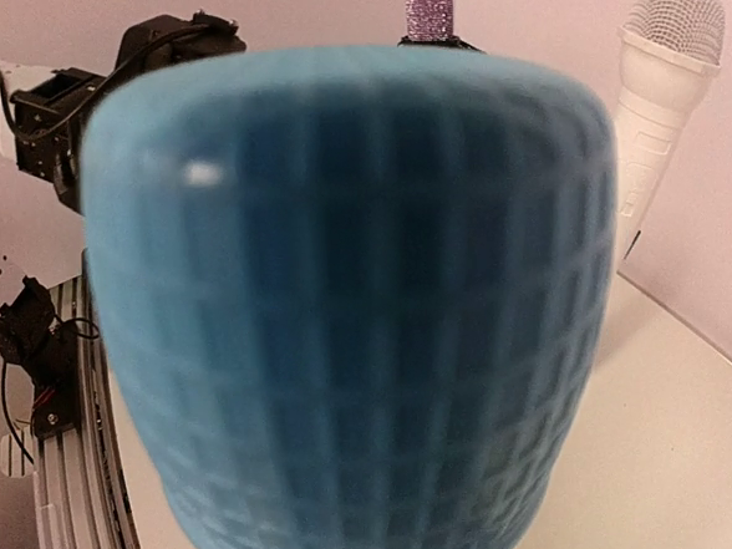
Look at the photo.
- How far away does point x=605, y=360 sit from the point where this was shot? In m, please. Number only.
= 0.458
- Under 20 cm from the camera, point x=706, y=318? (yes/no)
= No.
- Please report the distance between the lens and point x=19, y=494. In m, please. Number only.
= 0.332
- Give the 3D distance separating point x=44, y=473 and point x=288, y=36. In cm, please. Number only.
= 67.4
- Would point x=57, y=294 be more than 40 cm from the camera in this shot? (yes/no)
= Yes.
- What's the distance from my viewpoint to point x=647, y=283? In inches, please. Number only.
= 21.9
